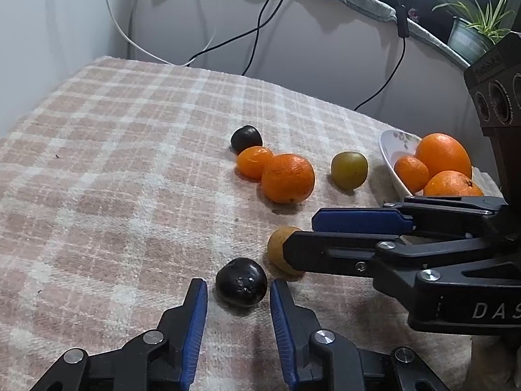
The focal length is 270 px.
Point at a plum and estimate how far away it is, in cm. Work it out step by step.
Location: (241, 281)
Opposite edges: (223, 302), (260, 265)
Apparent span = √((260 − 223)² + (302 − 265)²) = 52 px
Real span ≈ 2.5 cm
Distance = focal length × real span / apparent span = 270 × 2.5 / 52 = 13.0 cm
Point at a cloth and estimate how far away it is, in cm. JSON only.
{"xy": [69, 188], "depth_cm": 15.0}
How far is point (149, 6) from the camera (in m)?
0.361
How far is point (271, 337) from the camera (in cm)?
12.4
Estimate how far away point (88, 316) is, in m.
0.104
